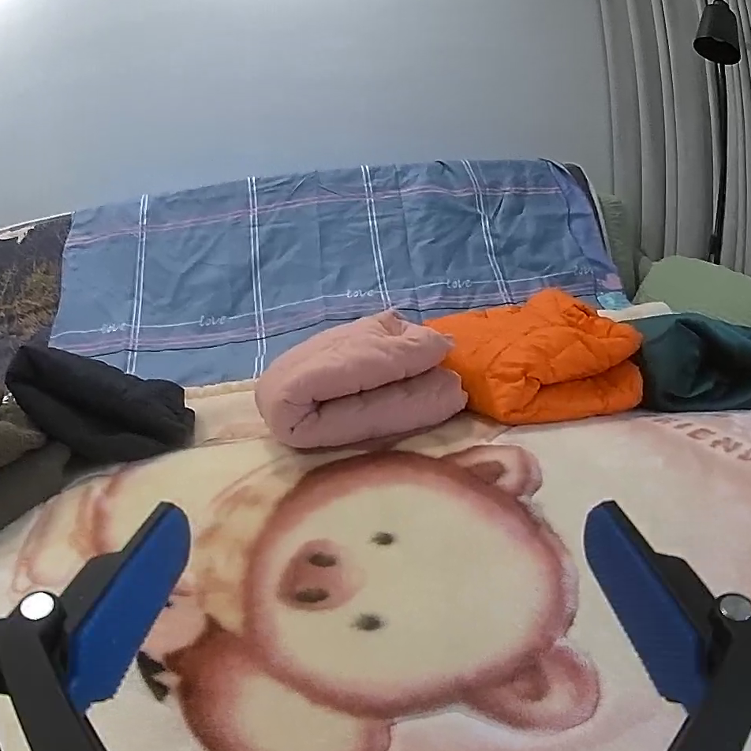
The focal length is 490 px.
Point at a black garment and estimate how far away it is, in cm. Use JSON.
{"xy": [93, 403], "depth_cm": 50.6}
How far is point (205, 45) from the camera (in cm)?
116.9
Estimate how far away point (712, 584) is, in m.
0.28
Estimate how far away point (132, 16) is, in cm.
108.0
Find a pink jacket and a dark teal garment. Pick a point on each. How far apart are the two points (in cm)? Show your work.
Pink jacket: pixel (365, 383), depth ≈ 51.6 cm
Dark teal garment: pixel (712, 364), depth ≈ 53.0 cm
Gap in the image plane ≈ 44.6 cm
Depth gap = 53.0 - 51.6 = 1.4 cm
Straight-line distance = sqrt(gap in the image plane^2 + depth gap^2) = sqrt(44.6^2 + 1.4^2) = 44.6 cm
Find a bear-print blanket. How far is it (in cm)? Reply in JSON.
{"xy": [424, 624], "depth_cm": 30.3}
